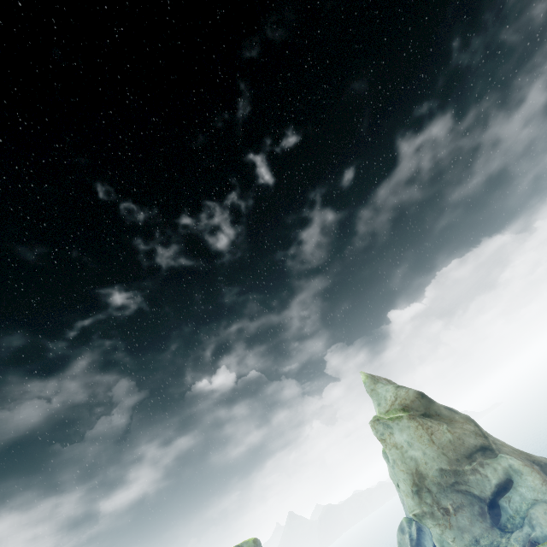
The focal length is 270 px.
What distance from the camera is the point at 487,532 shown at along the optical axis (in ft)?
90.2

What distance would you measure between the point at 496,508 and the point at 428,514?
6747mm

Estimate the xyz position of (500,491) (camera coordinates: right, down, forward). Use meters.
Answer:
(23.87, 22.97, 28.77)

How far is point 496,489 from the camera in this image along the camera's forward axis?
28.9 meters

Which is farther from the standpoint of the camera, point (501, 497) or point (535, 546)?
point (501, 497)

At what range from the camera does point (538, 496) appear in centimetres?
2664

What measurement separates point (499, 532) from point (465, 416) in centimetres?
1119

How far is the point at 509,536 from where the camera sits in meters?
26.2

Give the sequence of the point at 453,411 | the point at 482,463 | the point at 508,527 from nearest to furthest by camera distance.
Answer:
the point at 508,527 < the point at 482,463 < the point at 453,411

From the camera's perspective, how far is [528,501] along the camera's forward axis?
1067 inches

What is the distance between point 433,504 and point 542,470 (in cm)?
1180

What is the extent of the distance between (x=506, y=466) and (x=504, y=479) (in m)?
1.34

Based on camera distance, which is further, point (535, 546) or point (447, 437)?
point (447, 437)

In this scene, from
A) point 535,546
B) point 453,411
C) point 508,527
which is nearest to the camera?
point 535,546

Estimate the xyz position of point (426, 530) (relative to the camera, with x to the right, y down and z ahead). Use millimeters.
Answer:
(23079, 38854, 41375)

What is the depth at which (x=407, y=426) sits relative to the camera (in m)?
35.7

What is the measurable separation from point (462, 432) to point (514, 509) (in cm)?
737

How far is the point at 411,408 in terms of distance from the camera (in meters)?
37.4

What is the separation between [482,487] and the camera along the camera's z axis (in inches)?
1163

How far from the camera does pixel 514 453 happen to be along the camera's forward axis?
101 ft

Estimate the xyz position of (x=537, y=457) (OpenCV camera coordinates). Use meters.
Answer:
(29.04, 20.29, 30.12)

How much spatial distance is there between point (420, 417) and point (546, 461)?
40.0ft
